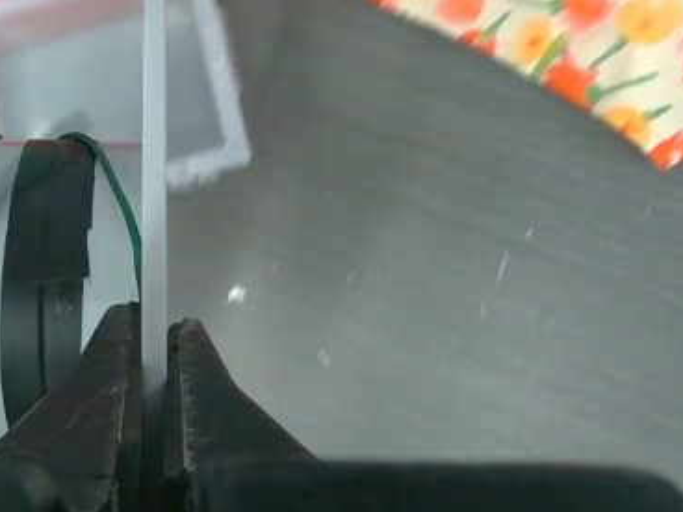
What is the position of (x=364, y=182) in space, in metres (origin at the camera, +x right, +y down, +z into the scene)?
(0.012, -0.043, 0.484)

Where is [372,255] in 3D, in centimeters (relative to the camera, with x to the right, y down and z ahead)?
(1.6, -0.1, 48.8)

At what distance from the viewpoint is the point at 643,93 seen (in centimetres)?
45.0

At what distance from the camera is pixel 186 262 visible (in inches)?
19.25

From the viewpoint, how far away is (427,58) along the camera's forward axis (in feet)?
1.569

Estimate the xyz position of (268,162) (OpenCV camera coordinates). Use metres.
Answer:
(-0.045, -0.056, 0.484)

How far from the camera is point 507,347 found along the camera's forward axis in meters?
0.492

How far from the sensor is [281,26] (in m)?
0.477

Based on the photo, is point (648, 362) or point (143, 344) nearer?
point (143, 344)

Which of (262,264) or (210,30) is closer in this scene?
(210,30)

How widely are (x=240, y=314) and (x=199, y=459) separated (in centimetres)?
41.6

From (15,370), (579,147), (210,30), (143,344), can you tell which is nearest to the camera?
(143,344)

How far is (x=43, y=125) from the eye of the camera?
0.480m

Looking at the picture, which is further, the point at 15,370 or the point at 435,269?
the point at 435,269

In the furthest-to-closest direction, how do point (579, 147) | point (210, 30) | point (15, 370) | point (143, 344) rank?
1. point (579, 147)
2. point (210, 30)
3. point (15, 370)
4. point (143, 344)

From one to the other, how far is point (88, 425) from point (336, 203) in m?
0.403

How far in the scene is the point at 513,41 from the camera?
18.46 inches

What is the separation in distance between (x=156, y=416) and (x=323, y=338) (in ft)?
1.300

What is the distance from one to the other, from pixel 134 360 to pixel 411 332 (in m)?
0.388

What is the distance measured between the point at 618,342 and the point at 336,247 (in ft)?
0.539

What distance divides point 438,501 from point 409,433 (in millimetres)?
471

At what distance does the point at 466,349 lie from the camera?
0.492m

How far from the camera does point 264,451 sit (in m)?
0.082
